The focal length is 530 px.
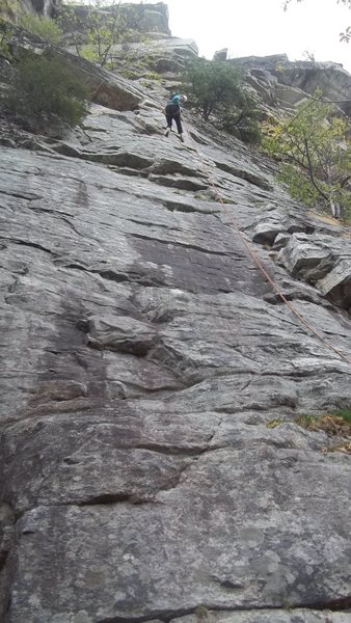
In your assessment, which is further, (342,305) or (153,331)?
(342,305)

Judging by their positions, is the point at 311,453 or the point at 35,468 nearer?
the point at 35,468

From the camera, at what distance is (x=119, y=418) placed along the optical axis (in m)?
4.88

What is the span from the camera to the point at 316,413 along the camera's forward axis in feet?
19.4

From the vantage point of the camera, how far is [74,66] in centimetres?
1825

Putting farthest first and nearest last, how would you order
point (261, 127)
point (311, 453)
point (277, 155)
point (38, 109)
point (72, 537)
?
point (261, 127), point (277, 155), point (38, 109), point (311, 453), point (72, 537)

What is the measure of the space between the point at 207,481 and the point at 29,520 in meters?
1.45

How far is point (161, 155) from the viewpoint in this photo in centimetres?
1479

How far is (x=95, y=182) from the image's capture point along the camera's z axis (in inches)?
463

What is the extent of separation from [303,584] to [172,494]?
115 centimetres

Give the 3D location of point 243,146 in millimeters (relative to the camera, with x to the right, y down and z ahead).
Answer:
(3016, -7299, 23391)

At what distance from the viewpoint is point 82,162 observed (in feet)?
42.0

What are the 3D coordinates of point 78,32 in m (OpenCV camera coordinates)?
(-6.28, -18.04, 34.12)

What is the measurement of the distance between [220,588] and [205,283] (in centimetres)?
599

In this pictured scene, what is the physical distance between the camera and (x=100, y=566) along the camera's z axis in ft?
11.4

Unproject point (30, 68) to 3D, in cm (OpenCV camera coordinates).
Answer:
(-401, -674, 1460)

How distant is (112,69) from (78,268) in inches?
868

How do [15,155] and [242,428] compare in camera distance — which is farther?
[15,155]

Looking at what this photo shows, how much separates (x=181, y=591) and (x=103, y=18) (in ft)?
110

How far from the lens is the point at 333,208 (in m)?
18.5

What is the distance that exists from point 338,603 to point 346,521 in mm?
756

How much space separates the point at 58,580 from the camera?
3.36 metres

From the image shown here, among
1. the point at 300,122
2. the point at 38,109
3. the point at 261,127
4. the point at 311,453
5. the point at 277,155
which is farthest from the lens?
the point at 261,127
